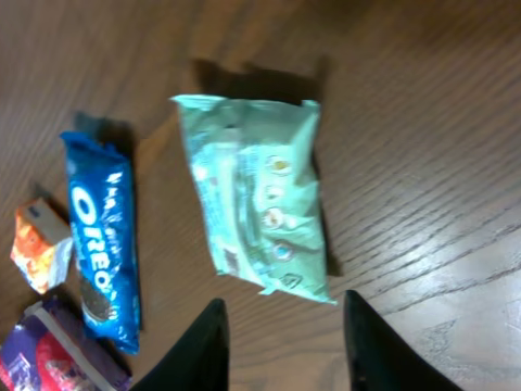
Find the depth of the green wipes packet. Measure in m. Close to 0.158 m.
If I want the fingers aimed exactly at the green wipes packet, how do I shift them without going forward? Measure in m. The offset is 0.012 m to the left and 0.029 m up.
